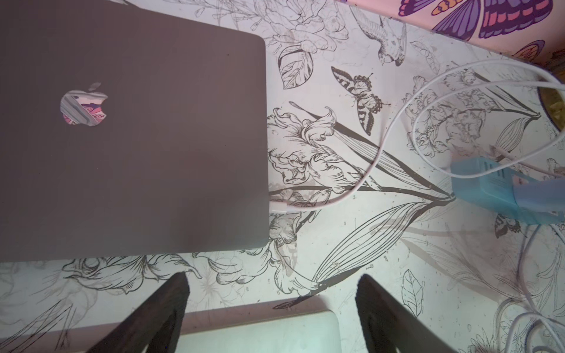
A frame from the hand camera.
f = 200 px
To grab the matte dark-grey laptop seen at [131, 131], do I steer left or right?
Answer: Left
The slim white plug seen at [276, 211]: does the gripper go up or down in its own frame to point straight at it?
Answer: Down
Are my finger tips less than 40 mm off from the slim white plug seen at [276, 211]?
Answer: No
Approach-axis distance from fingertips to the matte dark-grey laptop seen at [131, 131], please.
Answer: 0.100 m
